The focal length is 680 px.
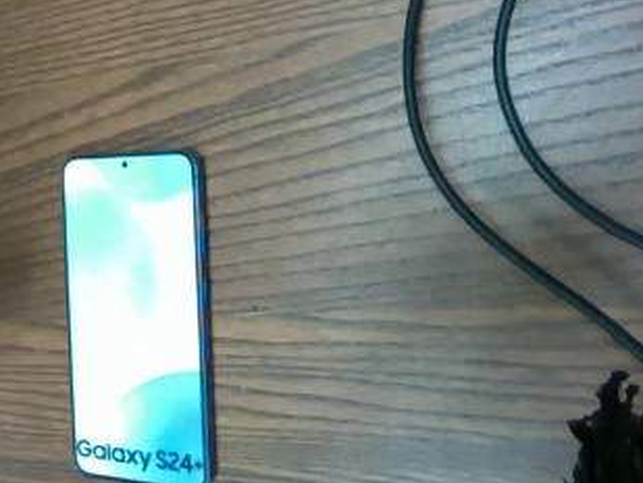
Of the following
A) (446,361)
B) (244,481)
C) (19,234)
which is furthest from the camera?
(19,234)

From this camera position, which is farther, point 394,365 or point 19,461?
point 19,461

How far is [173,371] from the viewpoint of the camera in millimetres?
316

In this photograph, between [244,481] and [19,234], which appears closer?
[244,481]

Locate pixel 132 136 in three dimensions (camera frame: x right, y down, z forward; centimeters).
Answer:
(-9.3, -5.1, 32.1)

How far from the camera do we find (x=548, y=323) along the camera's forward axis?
0.908 ft

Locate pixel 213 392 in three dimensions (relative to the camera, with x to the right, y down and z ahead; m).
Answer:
(-0.051, 0.071, 0.320)

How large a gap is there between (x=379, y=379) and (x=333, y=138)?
10.5 cm

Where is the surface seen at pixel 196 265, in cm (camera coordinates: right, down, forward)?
(-5.8, 1.1, 30.7)

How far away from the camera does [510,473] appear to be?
28.6 centimetres

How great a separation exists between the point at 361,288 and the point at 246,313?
0.06 meters

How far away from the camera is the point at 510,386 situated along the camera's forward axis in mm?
283

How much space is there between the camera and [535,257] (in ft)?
0.90

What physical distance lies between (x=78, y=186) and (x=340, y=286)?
0.14 meters

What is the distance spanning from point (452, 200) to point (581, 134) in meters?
0.05

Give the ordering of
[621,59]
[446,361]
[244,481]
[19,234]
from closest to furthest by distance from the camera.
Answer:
[621,59] → [446,361] → [244,481] → [19,234]

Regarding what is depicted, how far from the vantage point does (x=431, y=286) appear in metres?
0.29

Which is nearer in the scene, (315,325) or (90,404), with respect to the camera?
(315,325)

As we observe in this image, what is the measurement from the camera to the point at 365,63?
286mm

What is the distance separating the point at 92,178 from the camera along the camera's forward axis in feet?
1.05

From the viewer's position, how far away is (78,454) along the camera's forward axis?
0.34 meters

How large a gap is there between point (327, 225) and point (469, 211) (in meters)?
0.06

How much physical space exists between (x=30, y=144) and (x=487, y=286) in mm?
236
